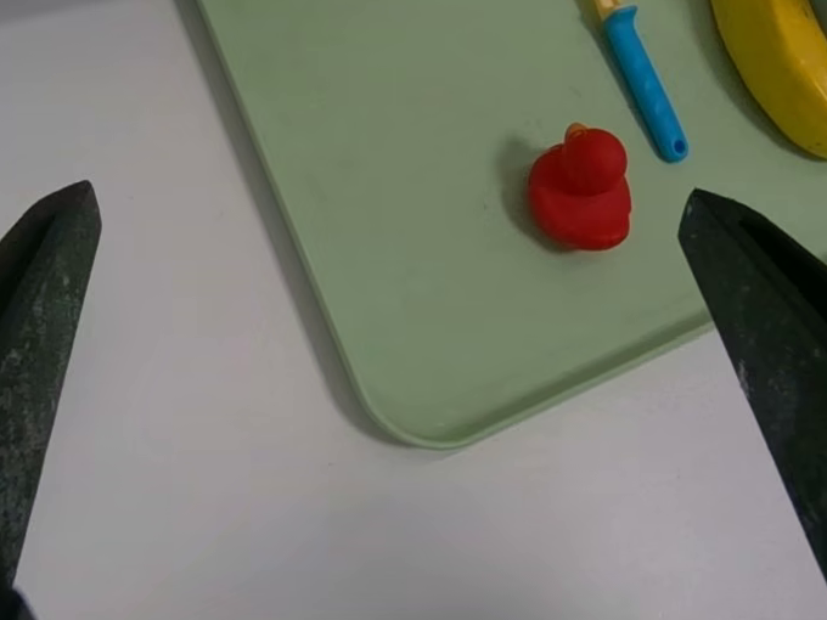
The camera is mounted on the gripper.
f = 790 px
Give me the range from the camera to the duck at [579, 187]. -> Maybe 12.8 in.
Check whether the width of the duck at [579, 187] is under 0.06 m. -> yes
